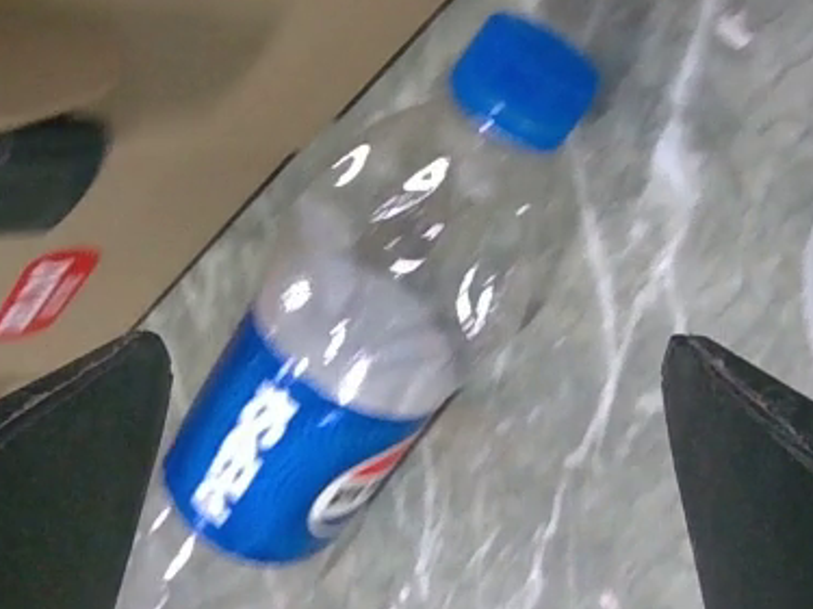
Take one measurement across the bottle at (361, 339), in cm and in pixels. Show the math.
Actual size ≈ 5.7 cm
Opposite edges: (269, 261), (439, 406)
Size in pixels = √((439 − 269)² + (406 − 261)²) = 223 px
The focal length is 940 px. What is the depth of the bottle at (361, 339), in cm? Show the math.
Distance from the camera = focal length × actual size ÷ size in pixels = 940 × 5.7 ÷ 223 = 24.0 cm
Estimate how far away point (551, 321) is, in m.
0.24
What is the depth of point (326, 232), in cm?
22.4
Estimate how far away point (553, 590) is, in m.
0.25
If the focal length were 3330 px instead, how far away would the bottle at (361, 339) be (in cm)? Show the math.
Distance from the camera = focal length × actual size ÷ size in pixels = 3330 × 5.7 ÷ 223 = 85.1 cm
